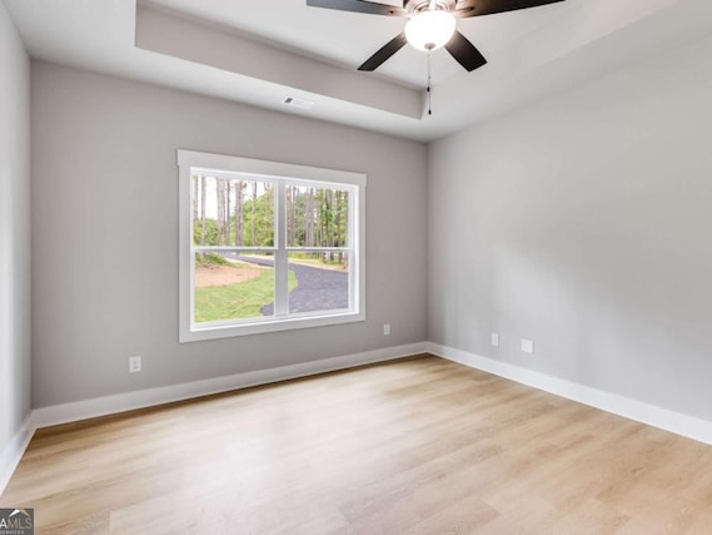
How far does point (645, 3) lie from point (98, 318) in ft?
14.2

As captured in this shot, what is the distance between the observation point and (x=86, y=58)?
2.68 meters

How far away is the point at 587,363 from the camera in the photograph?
126 inches

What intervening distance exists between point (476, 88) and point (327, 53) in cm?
137

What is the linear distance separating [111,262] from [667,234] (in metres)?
4.25

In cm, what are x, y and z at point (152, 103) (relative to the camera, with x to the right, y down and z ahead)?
(-172, -138, 311)

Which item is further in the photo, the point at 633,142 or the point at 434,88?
the point at 434,88

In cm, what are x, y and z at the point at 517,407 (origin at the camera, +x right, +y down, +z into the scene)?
(135, 117, 310)

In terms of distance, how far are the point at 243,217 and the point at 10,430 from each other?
7.49 ft

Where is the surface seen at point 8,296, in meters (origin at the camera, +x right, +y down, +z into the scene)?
(-2.08, 0.17, 2.21)

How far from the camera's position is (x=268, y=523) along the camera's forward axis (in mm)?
1757

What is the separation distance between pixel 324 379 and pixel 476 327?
1.78 m

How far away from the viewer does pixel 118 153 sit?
2.98 m

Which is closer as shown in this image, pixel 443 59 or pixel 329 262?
pixel 443 59

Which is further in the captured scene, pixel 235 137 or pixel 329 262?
pixel 329 262

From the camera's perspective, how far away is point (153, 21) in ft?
8.45

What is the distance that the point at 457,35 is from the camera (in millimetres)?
2157

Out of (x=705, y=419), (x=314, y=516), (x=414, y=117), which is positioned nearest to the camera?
(x=314, y=516)

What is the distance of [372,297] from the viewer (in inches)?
174

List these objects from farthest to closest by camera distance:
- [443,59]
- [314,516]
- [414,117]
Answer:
[414,117] > [443,59] > [314,516]

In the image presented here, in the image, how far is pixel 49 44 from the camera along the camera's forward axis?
98.8 inches

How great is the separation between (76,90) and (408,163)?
10.9 feet

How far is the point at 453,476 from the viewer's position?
6.99ft
